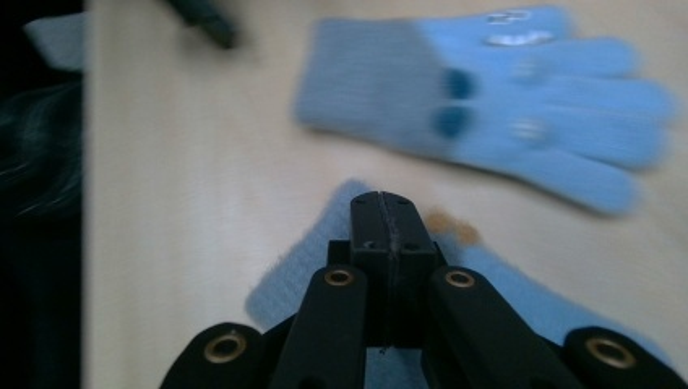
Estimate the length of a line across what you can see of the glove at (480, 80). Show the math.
Physical size ≈ 13.8 cm
Edge pixels: (314, 32), (665, 135)
Size in pixels = √((665 − 314)² + (135 − 32)²) = 366 px
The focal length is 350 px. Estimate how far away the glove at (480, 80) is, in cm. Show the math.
Distance from the camera = focal length × physical size / size in pixels = 350 × 13.8 / 366 = 13.2 cm
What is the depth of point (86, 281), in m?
0.137
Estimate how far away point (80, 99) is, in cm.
23.6
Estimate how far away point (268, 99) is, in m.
0.160
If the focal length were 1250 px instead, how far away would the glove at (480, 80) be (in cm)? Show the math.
Distance from the camera = focal length × physical size / size in pixels = 1250 × 13.8 / 366 = 47.1 cm
